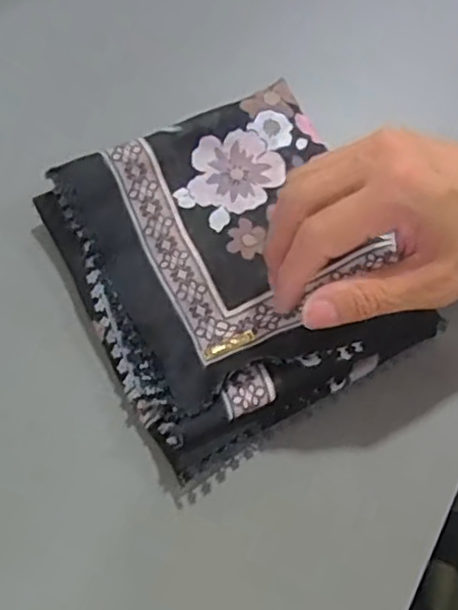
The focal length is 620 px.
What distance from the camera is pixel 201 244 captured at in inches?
14.84

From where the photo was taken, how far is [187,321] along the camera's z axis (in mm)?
362

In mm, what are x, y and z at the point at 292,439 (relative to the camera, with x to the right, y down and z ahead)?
(36, 77, 353)

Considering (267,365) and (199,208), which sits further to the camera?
(199,208)

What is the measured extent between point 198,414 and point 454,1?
1.492 ft

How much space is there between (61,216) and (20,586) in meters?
0.23

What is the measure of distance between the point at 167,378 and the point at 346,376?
10.2 centimetres

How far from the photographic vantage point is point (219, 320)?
1.202 ft

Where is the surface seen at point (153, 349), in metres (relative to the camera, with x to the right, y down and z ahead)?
(-0.042, 0.025, 0.351)

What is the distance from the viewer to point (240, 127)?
0.40m

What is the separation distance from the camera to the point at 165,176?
0.39 m

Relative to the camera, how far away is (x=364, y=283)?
28.8 cm

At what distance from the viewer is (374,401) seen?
363 millimetres

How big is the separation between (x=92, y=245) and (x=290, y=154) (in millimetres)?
136

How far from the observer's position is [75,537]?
41.3cm

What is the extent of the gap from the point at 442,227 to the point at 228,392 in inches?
5.43

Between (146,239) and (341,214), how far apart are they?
0.464 ft

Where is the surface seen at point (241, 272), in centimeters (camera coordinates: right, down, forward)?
(0.8, -1.9, 37.2)

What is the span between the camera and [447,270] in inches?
11.18
